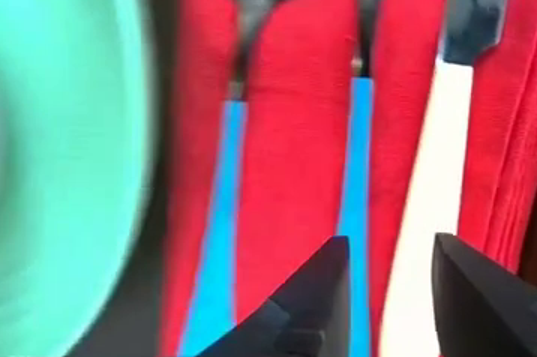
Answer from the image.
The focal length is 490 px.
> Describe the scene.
Two utensils with blue handles and one with a cream handle lie side by side on a red cloth. Part of a round, pale green item, perhaps a plate, is on the left. The dark jaws of a gripper reach in from the bottom.
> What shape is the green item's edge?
Curved, like a circle
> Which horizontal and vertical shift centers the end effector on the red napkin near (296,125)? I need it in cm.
left 2.4; up 1.5
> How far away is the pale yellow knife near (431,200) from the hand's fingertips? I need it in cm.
4.1
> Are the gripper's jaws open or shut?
The gripper's jaws are open.
